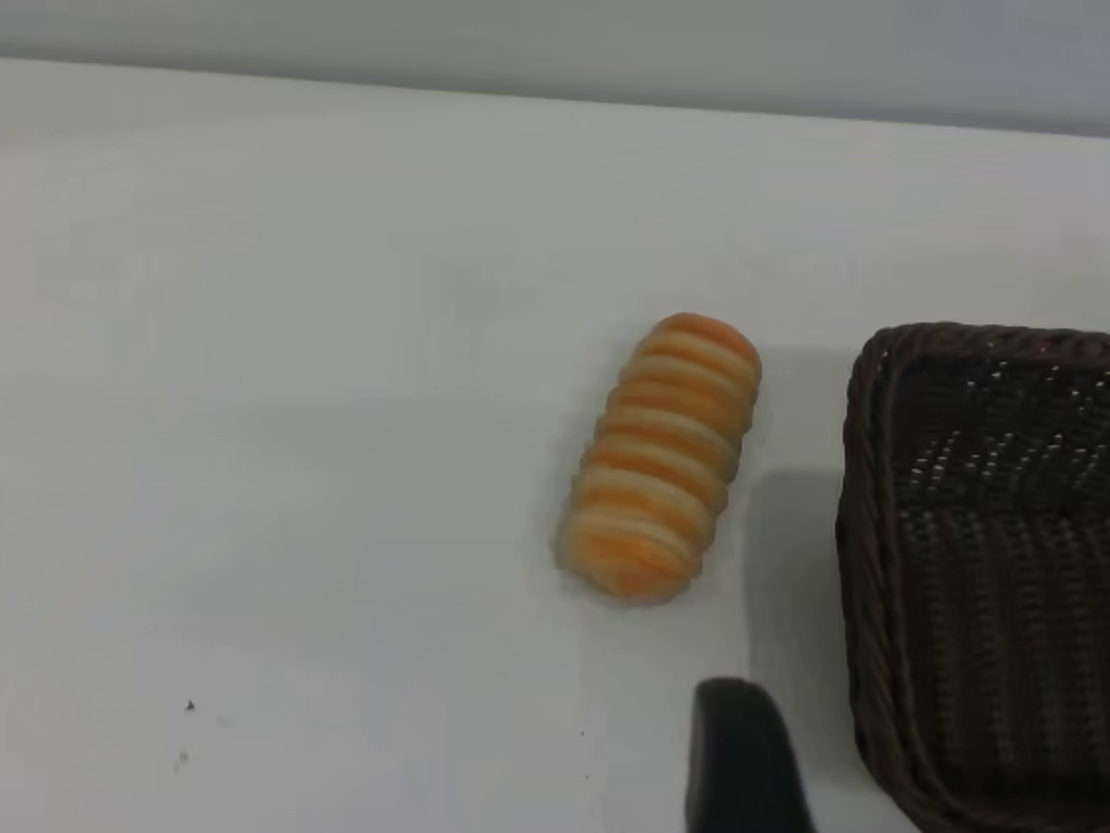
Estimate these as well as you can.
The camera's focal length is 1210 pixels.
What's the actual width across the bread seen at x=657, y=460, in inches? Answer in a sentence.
The bread seen at x=657, y=460 is approximately 2.5in in width.
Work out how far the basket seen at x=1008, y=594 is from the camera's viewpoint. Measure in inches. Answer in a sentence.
From the lens, the basket seen at x=1008, y=594 is about 20.8in away.
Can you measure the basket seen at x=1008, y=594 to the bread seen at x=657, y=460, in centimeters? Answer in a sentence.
The bread seen at x=657, y=460 lies at a distance from the basket seen at x=1008, y=594 of about 16.4cm.
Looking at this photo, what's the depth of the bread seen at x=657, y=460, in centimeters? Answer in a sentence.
From where the picture was taken, the bread seen at x=657, y=460 is about 51.1cm away.
